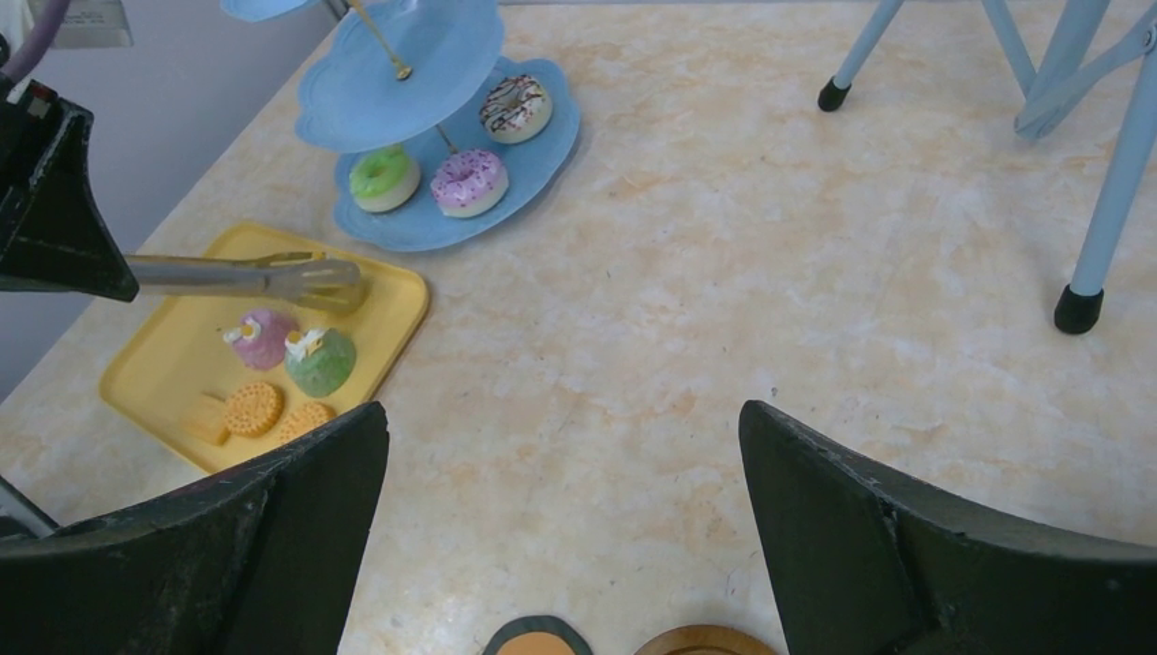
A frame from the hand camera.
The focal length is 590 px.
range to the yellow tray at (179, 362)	558 mm
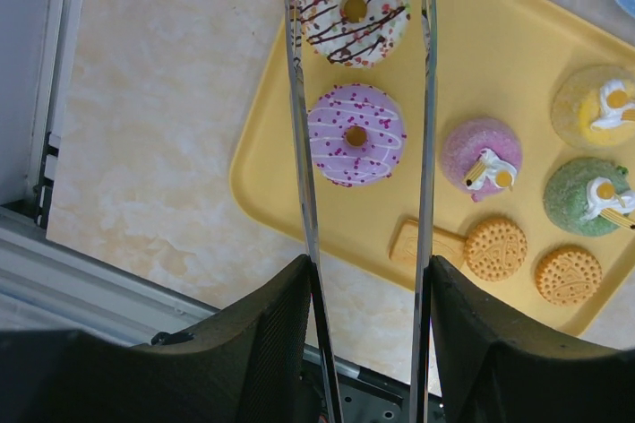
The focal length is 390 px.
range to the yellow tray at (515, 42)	256 mm
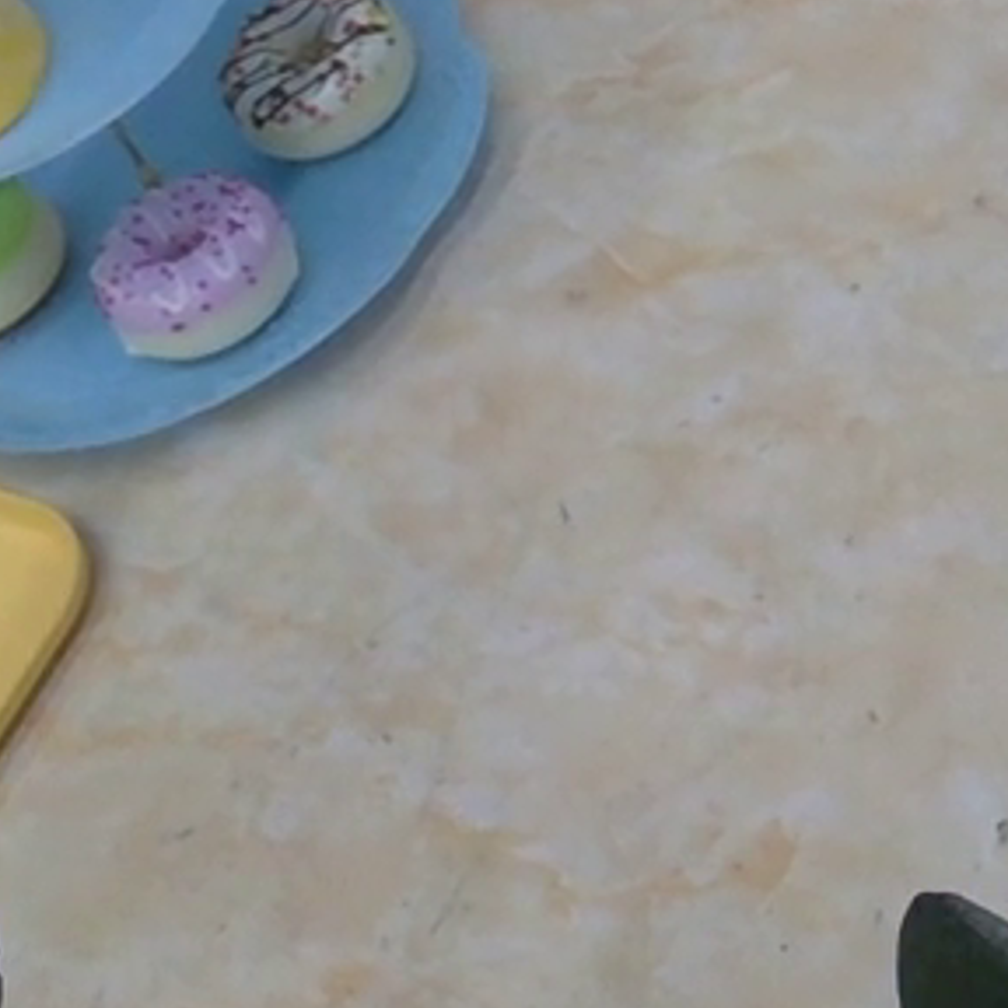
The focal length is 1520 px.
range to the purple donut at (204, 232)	498 mm
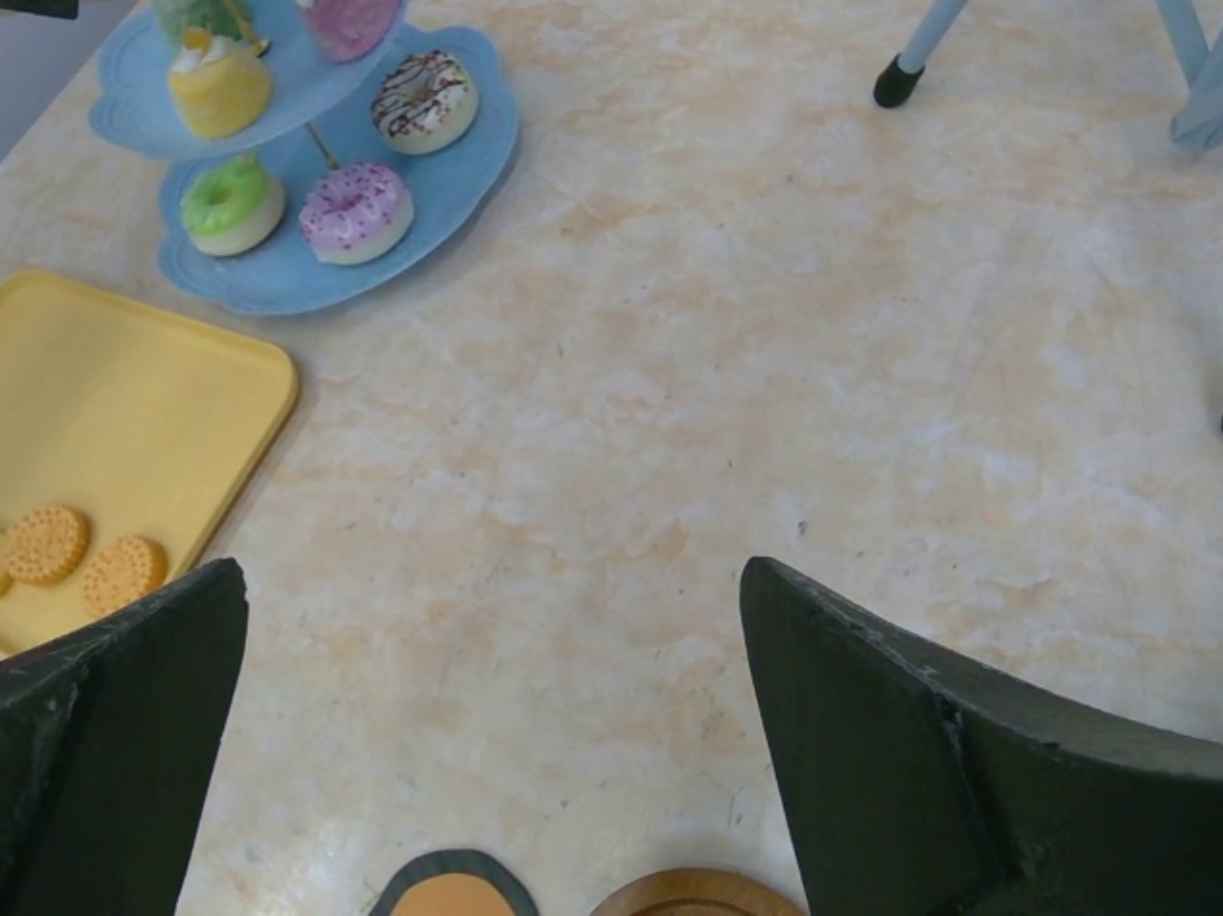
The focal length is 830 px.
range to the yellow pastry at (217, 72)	435 mm
